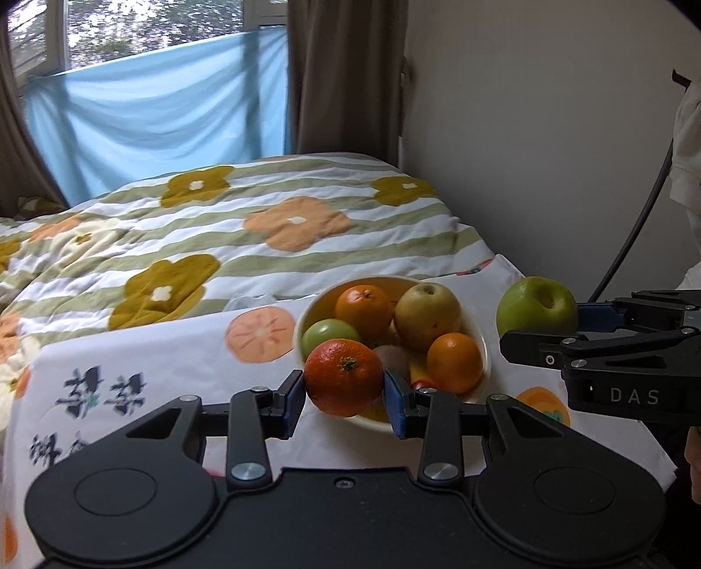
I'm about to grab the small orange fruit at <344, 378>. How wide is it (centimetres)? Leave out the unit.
3.4

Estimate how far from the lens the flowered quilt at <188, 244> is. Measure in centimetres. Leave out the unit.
78.3

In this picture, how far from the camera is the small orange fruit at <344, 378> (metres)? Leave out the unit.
0.134

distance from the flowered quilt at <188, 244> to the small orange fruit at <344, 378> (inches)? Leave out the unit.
31.2

